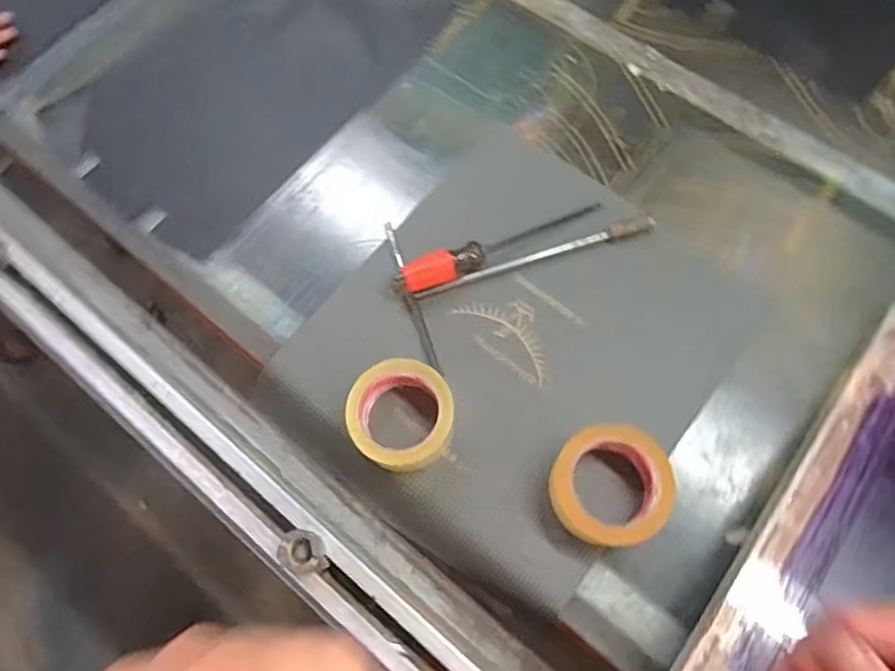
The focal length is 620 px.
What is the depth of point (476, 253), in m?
0.668
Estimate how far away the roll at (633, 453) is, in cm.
58.9
